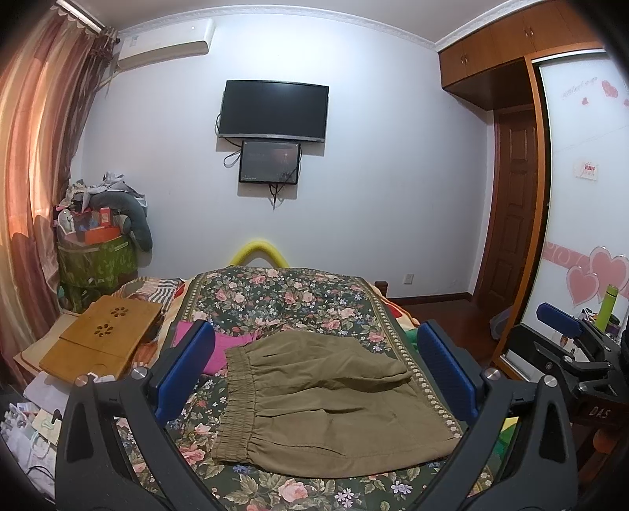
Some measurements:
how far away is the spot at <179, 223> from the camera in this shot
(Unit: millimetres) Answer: Somewhere near 1561 millimetres.
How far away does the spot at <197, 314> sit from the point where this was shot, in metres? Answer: Its depth is about 0.722 metres.
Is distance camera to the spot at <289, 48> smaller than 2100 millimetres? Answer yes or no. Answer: Yes.
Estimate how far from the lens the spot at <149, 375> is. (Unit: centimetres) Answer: Looks like 6.3 centimetres.
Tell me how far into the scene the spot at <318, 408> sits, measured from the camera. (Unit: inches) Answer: Estimated at 13.4 inches.
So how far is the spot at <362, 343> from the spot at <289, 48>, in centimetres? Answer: 196.2 centimetres or so.
